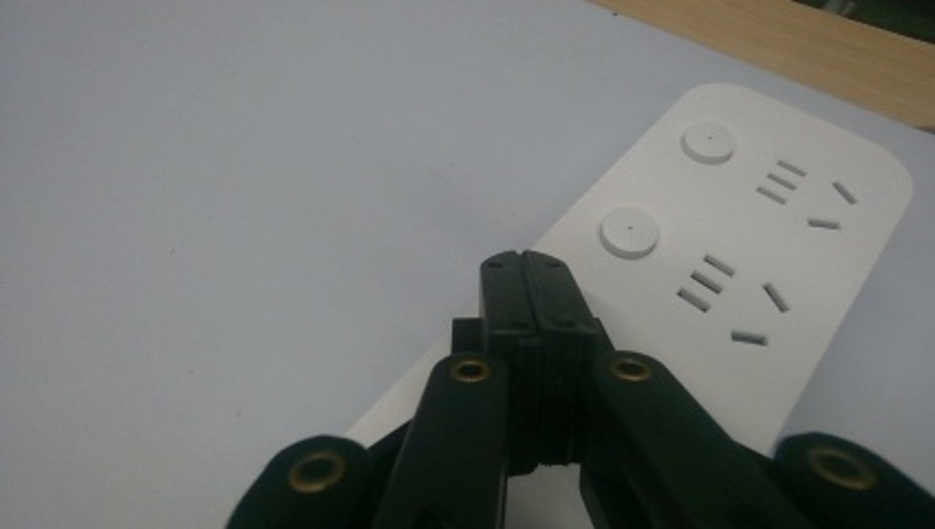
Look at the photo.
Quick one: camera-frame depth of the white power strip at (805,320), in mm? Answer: 111 millimeters or so.
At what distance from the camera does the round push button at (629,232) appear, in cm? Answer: Roughly 12.3 centimeters.
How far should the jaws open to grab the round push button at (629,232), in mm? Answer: roughly 14 millimeters
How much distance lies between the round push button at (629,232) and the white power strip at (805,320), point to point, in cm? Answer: 4.5 centimeters or so.
